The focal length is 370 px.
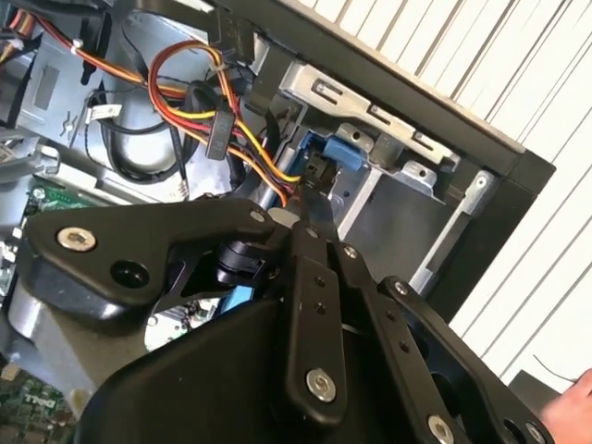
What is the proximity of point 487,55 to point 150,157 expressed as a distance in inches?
12.00

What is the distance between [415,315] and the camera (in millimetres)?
107

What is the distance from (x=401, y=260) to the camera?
21.0 cm

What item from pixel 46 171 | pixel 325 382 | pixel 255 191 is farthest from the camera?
pixel 46 171

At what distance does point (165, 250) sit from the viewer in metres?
0.080

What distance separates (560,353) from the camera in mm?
572

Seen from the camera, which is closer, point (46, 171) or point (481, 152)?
point (481, 152)

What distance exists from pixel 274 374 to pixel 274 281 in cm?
3.7

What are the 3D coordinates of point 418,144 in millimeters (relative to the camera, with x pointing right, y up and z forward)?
(52, 32, 154)

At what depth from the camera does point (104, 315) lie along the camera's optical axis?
0.210 ft

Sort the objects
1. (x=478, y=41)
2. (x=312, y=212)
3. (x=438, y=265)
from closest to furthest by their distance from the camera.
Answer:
(x=312, y=212)
(x=438, y=265)
(x=478, y=41)

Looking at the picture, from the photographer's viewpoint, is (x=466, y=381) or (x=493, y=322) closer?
(x=466, y=381)

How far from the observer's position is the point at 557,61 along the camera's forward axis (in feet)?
1.067

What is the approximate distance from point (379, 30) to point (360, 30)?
17 millimetres

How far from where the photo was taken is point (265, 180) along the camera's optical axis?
16.9 centimetres

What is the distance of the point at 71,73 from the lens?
0.751 feet

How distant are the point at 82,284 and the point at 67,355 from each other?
0.039 ft

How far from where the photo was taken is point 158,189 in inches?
12.34

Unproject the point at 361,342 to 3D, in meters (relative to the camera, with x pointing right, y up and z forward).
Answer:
(0.016, -0.029, 0.088)

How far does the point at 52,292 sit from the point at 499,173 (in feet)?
0.547

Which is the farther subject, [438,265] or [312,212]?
[438,265]

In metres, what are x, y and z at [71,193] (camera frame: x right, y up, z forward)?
(-0.185, 0.023, 0.299)
